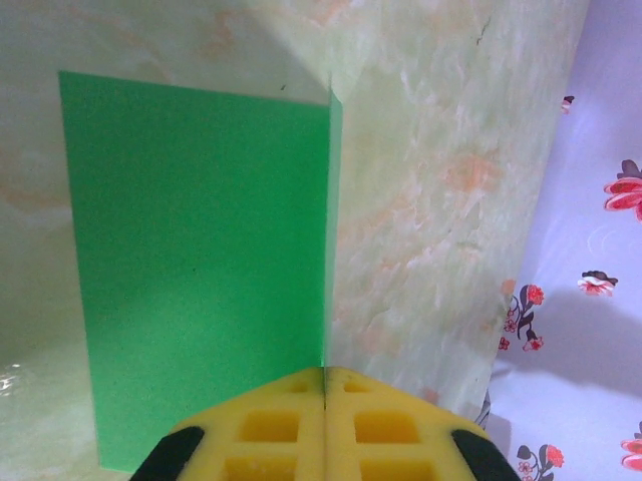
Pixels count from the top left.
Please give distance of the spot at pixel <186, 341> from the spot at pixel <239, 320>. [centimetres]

2.0 centimetres

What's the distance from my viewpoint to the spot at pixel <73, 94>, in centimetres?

8.2 centimetres

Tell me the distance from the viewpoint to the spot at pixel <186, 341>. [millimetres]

118 millimetres

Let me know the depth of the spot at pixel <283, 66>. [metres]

0.127 metres

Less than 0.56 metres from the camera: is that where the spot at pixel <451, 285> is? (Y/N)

Y

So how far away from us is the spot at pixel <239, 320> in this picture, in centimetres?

13.3 centimetres

